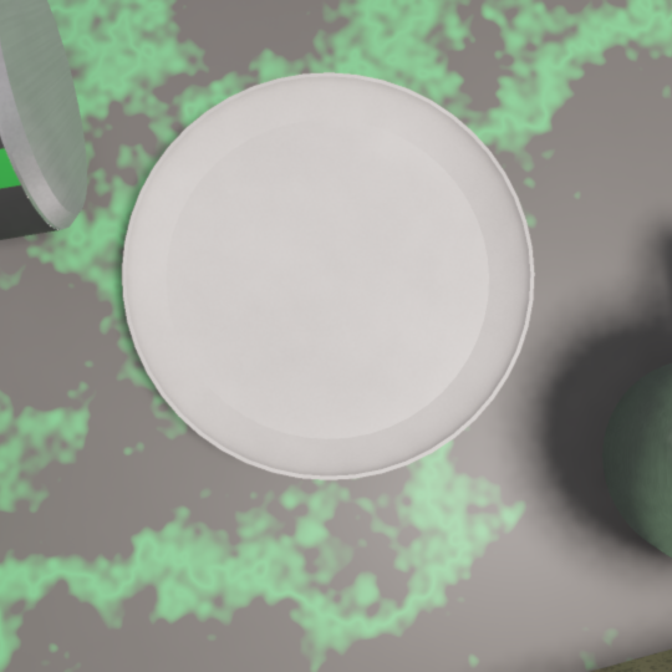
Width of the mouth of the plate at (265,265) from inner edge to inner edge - 13.3 centimetres
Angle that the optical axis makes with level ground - 84 deg
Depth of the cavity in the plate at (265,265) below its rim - 0.9 centimetres
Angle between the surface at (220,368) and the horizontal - 0 deg
